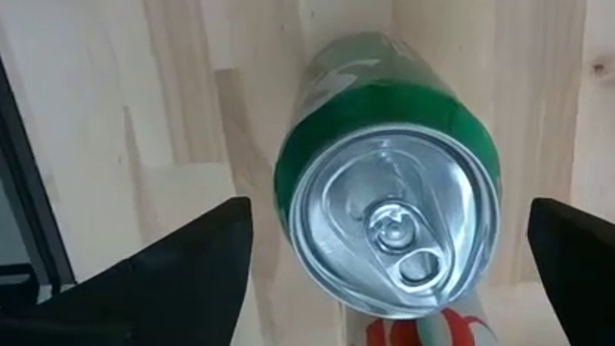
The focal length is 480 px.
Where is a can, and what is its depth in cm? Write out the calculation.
Location: (388, 158)
Edges: (300, 260), (463, 105)
Apparent size = sqrt((463 - 300)^2 + (260 - 105)^2) = 225 px
True size ≈ 5.7 cm
Distance from the camera = focal length * true size / apparent size = 480 * 5.7 / 225 = 12.2 cm
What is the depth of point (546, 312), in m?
0.28
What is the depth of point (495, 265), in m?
0.27
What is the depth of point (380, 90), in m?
0.12
